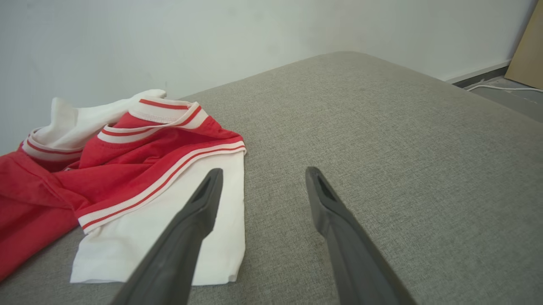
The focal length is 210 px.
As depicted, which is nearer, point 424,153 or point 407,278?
point 407,278

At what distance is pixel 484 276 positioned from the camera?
0.349 feet

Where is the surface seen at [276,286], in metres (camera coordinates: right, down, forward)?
(0.004, 0.082, 0.126)

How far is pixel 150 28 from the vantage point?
0.45 m

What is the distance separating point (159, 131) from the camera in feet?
0.65

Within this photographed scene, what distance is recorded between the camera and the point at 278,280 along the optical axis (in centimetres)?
12.8

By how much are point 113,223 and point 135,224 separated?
0.064ft

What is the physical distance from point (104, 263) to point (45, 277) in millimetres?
63

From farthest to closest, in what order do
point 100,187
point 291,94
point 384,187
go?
point 291,94 > point 100,187 > point 384,187

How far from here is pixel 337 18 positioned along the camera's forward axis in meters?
0.53

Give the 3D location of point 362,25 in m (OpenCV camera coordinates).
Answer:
(0.249, -0.347, 0.554)

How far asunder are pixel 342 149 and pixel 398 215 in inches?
2.89

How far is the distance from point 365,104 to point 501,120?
0.12 metres

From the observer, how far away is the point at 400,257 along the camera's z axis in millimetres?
124

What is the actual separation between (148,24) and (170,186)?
443 mm

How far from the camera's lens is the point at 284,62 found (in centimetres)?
56.2

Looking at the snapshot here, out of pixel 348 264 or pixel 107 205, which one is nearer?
pixel 348 264

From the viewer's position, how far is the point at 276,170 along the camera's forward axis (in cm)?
19.2

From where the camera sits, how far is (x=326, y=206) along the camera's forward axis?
0.273 ft

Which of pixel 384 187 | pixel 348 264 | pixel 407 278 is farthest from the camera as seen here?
pixel 384 187

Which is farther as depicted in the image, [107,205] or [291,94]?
[291,94]

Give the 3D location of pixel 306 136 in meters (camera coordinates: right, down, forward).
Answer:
(0.038, -0.017, 0.217)

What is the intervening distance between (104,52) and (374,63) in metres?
0.57
